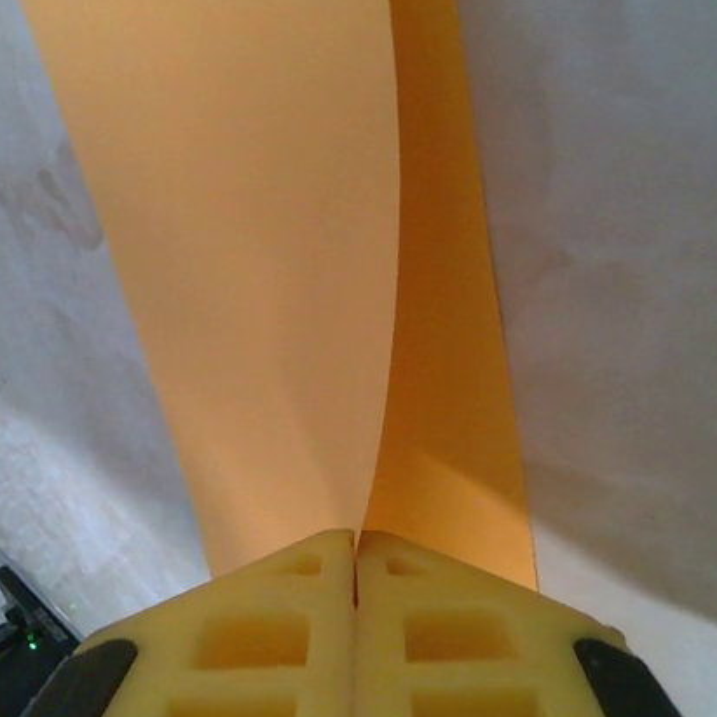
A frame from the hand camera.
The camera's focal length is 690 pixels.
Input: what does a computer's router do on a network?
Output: A router forwards data packets between different networks.
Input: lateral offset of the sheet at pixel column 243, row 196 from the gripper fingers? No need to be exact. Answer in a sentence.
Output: The left/right gap between the gripper fingers and the sheet at pixel column 243, row 196 measures 17 mm left.
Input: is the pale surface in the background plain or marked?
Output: It's marked, with blotchy, uneven patches and stains.
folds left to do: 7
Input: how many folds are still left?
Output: There are 7 folds left to do.
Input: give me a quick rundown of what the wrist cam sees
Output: The closed gripper fingers point at a long, thin, flexible piece of material with a curved edge. It lies over a pale, blotchy surface with some shadows across it. A dark object is partly visible in the lower left corner.
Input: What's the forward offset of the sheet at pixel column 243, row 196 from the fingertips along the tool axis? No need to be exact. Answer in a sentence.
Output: The fingertips would come level with the sheet at pixel column 243, row 196 after a forward move of 38 mm.
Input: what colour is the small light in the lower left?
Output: The small light is green.
